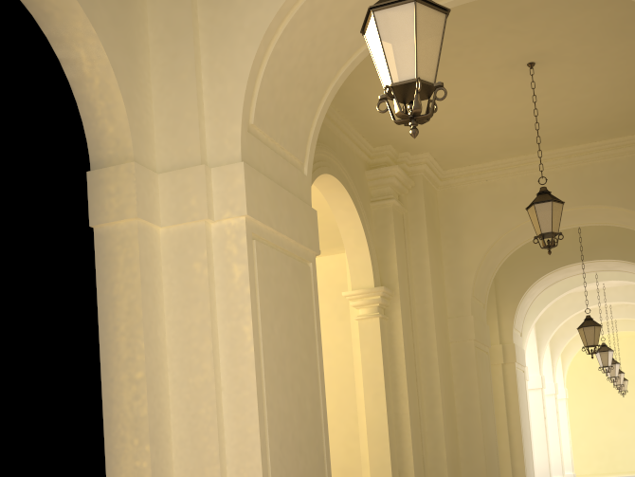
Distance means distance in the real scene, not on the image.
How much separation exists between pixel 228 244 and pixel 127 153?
1.01 m

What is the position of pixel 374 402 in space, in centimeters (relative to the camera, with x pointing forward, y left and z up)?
(1251, -87, -249)

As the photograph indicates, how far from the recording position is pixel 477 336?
1442 centimetres

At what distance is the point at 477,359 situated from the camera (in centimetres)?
1431

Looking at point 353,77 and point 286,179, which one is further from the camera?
point 353,77

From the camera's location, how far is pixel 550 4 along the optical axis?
987cm

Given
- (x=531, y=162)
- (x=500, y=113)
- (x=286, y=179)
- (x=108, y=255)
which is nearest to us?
(x=108, y=255)

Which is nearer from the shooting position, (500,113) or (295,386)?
(295,386)

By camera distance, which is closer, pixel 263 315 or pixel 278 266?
pixel 263 315

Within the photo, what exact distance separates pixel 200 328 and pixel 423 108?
6902mm

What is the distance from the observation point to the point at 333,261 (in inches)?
810

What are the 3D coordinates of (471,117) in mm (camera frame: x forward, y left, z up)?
(12795, -2313, 1791)

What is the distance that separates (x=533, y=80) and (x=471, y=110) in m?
1.48

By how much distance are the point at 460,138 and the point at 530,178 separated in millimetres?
1769

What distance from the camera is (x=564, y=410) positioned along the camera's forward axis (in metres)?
33.4

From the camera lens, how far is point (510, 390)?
59.7 feet

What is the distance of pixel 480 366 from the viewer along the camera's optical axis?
1447cm

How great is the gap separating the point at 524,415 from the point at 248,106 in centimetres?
1374

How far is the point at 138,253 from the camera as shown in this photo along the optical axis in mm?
6470

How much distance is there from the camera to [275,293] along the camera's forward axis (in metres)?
6.92

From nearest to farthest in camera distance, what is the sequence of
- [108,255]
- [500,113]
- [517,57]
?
1. [108,255]
2. [517,57]
3. [500,113]

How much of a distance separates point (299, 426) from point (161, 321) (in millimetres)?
1445

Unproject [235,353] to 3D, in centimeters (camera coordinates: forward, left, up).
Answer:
(642, 64, -88)
